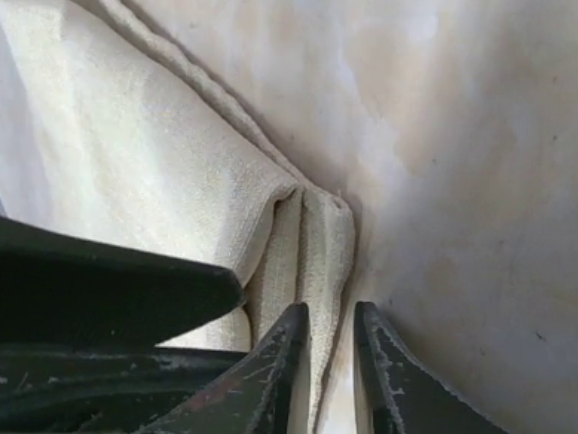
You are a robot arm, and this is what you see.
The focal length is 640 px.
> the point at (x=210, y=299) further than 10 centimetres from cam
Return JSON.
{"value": true}
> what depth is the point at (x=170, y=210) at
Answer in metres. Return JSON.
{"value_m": 0.206}
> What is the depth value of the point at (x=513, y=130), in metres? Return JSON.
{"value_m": 0.104}
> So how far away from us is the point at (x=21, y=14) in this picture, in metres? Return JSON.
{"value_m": 0.293}
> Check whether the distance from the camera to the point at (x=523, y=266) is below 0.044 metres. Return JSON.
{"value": false}
